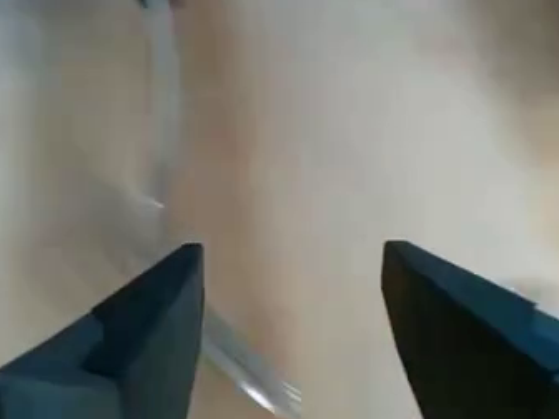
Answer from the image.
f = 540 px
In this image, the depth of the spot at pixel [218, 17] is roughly 178mm.
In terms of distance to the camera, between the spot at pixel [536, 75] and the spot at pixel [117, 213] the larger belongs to the spot at pixel [536, 75].
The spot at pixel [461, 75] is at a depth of 203mm.
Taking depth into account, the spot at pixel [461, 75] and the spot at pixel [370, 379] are 115mm apart.
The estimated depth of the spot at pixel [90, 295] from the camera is 147mm.
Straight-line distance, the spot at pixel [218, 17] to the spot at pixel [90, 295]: 99mm.
